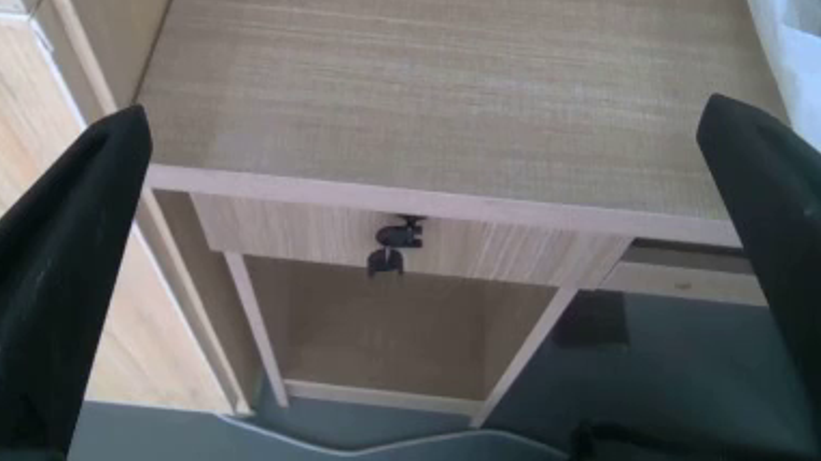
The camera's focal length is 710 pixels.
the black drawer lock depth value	17.4 inches
